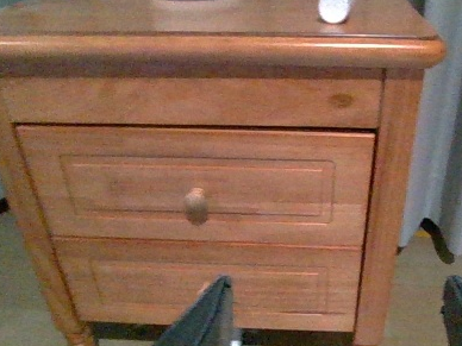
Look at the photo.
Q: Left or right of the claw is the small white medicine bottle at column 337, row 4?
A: Right.
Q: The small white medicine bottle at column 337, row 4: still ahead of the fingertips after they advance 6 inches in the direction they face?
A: yes
